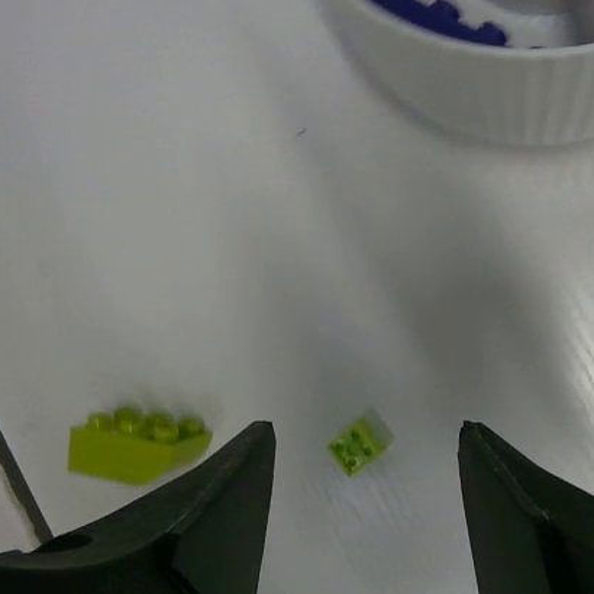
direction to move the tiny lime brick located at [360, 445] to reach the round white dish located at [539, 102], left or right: right
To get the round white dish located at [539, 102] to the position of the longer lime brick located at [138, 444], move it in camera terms 13.4 cm to the left, 9.8 cm down and 8.0 cm forward.
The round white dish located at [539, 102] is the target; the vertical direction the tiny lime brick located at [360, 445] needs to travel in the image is up.
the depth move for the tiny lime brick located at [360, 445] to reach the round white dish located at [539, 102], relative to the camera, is closer
